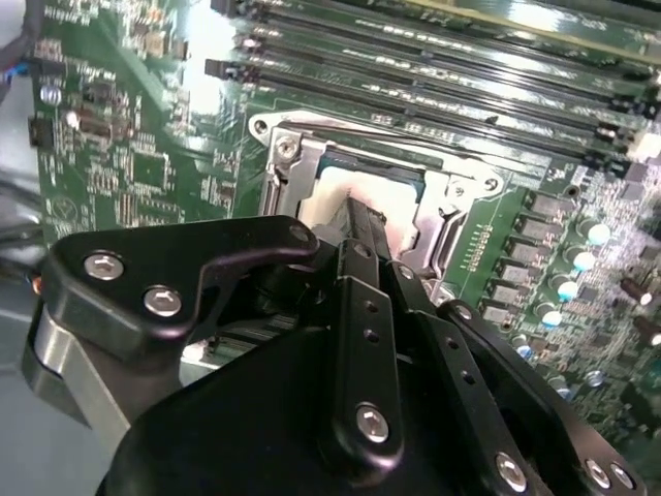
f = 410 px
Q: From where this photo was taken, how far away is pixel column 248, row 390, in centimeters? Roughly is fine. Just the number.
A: 7
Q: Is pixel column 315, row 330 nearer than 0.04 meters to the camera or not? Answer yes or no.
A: no
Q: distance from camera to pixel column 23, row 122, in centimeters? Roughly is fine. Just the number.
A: 19
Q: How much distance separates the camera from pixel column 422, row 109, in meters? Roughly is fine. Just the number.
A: 0.15
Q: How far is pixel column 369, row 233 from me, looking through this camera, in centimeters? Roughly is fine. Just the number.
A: 15
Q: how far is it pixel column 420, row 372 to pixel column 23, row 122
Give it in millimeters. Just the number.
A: 206
